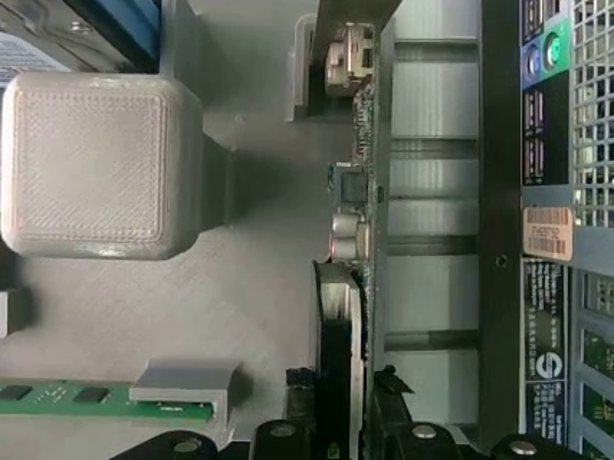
Which is closer: the grey holder tray at pixel (217, 306), the gpu at pixel (354, 240)? Answer in a sentence.
Between the grey holder tray at pixel (217, 306) and the gpu at pixel (354, 240), the one more in the foreground is the gpu.
Can you tell if the point at (111, 364) is closer to the camera than the point at (598, 357)?
no
distance the grey holder tray at pixel (217, 306) and the gpu at pixel (354, 240)
Measure in cm. Answer in a sentence.
The 3D distance between the grey holder tray at pixel (217, 306) and the gpu at pixel (354, 240) comes to 10.0cm.
The point at (108, 176) is how far from the camera? Measure in cm. Answer in a sentence.
The camera's distance to the point at (108, 176) comes out to 8.8cm.
Find out if the point at (81, 115) is farther than 5cm from the camera
yes
What's the distance from my viewpoint to the point at (22, 13)? Measure in cm. Answer in a sentence.
The point at (22, 13) sits 12.8cm from the camera.
Q: distance between the point at (46, 301) and the point at (22, 13)? Measure in cm. Answer in a sentence.
The segment joining the point at (46, 301) and the point at (22, 13) has a length of 13.5cm.
What depth would a depth sensor at the camera report for the point at (46, 301)? Measure in cm. Answer in a sentence.
The point at (46, 301) sits 23.0cm from the camera.
